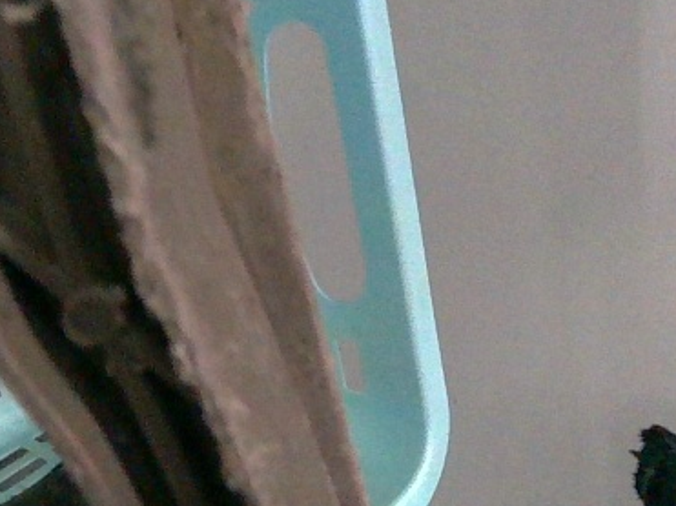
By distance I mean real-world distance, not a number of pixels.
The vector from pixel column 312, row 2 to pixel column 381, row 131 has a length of 51 millimetres.
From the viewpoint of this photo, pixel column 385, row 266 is 283 millimetres away.
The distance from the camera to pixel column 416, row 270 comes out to 287 millimetres.
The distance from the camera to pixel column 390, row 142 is 268 millimetres.
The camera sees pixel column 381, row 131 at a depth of 264 millimetres.
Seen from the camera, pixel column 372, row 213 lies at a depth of 278 millimetres.
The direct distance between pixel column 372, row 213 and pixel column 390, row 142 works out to 28 millimetres.
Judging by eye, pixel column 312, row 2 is 259 millimetres from the camera.
